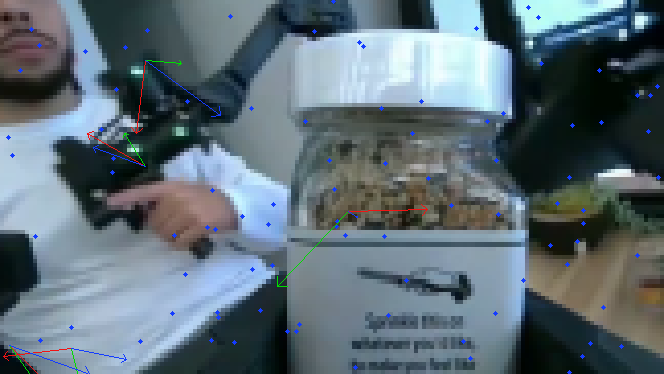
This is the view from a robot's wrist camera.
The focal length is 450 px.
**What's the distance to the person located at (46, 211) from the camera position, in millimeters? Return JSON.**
{"answer_mm": 583}

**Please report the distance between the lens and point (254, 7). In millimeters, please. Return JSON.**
{"answer_mm": 2874}

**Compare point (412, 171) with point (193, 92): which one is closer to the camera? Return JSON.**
{"answer": "point (412, 171)"}

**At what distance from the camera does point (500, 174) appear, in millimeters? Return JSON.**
{"answer_mm": 76}

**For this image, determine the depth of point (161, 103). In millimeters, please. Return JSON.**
{"answer_mm": 519}

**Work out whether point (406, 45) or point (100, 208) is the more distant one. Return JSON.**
{"answer": "point (100, 208)"}

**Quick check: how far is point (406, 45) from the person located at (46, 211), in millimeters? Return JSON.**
{"answer_mm": 638}

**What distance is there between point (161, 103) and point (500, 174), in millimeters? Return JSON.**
{"answer_mm": 503}

